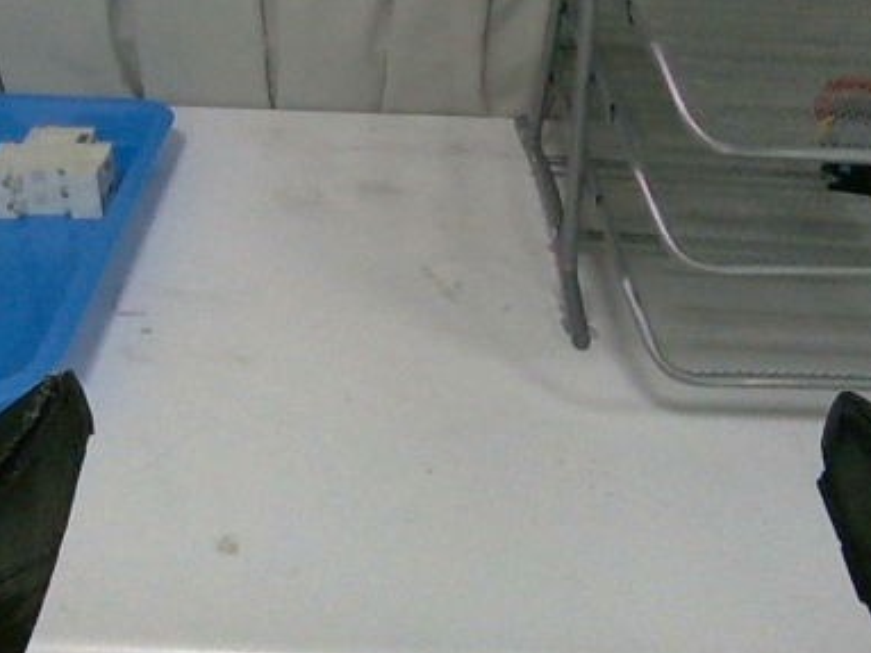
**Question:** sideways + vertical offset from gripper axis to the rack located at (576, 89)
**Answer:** 11.6 cm right, then 13.8 cm down

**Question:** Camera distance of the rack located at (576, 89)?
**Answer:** 51.7 cm

